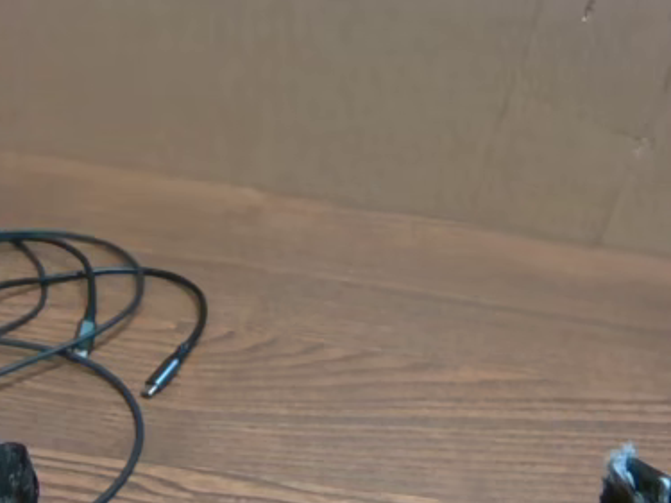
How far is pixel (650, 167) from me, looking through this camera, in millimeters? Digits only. 607
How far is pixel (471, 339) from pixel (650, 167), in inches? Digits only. 12.5
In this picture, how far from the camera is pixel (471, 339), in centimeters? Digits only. 43.9
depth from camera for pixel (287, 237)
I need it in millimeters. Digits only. 535
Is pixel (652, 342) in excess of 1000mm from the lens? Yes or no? no
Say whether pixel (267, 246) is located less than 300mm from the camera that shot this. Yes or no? no
